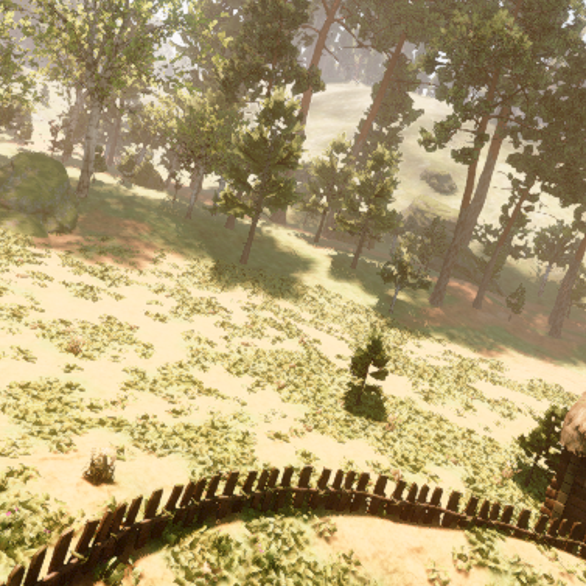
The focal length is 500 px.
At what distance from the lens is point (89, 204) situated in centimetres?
4080

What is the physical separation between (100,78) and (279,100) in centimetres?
1386

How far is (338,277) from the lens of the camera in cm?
4324

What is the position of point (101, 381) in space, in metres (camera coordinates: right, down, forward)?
(-6.97, 3.08, 19.10)

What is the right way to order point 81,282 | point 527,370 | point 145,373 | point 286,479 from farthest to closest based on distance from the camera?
point 527,370, point 81,282, point 145,373, point 286,479

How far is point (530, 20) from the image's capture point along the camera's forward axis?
39.9m

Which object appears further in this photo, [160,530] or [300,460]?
[300,460]

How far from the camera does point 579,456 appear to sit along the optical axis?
1799 cm

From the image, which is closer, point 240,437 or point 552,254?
point 240,437

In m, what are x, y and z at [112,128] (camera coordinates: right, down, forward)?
(-26.03, -24.07, 70.05)

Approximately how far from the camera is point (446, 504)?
57.8 feet

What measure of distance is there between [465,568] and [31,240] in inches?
1202

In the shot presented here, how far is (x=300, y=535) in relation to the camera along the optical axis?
1468cm

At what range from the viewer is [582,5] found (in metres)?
37.4

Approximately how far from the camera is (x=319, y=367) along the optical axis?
86.8ft

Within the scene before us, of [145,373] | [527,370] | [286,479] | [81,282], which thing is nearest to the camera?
[286,479]

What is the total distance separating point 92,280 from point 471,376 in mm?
23413

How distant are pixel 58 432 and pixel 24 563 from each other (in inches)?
196

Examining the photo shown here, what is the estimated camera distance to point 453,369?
3142cm

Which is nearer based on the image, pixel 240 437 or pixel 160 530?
pixel 160 530

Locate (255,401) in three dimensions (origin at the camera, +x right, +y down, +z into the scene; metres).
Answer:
(-1.48, 4.23, 21.04)

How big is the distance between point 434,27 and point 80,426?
48.8 m

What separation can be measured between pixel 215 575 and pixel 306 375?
13.3 m
